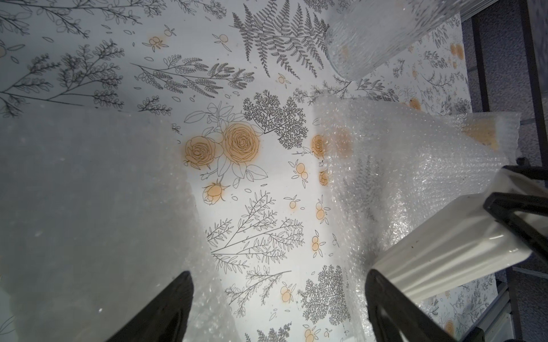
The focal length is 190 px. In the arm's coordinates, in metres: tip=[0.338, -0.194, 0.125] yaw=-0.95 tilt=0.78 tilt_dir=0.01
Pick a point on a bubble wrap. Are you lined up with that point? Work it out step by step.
Bubble wrap: at (402, 162)
Where the gripper would land if lowered vertically: (223, 240)
Gap right in the image ≈ 0.279 m
Gap up in the image ≈ 0.092 m
Image right, in the arm's axes = (cos(yaw), sin(yaw)) = (cos(-0.95), sin(-0.95)) = (0.582, -0.813)
Image up, in the arm's axes = (-sin(yaw), cos(yaw)) = (0.813, 0.582)
Move = gap right × image right + gap up × image up = 0.279 × (0.582, -0.813) + 0.092 × (0.813, 0.582) = (0.237, -0.173) m
New position = tip + move = (0.338, -0.194) + (0.237, -0.173) = (0.575, -0.367) m
Distance to move = √(0.237² + (-0.173)²) = 0.293 m
Lined up (within 0.02 m)? 0.293 ≥ 0.02, so no
